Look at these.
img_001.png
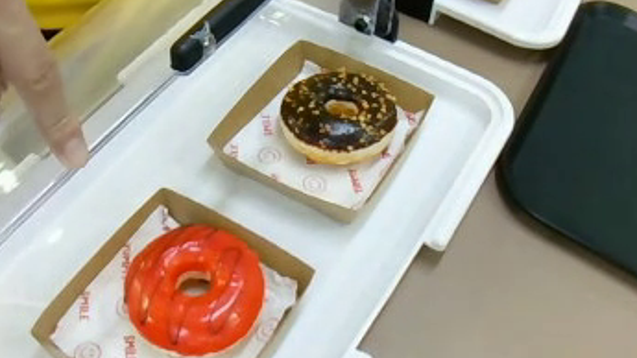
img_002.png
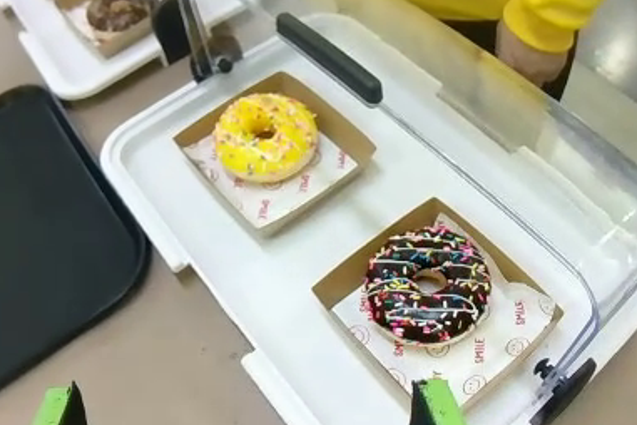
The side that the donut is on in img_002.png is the right.
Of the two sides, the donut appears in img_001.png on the left.
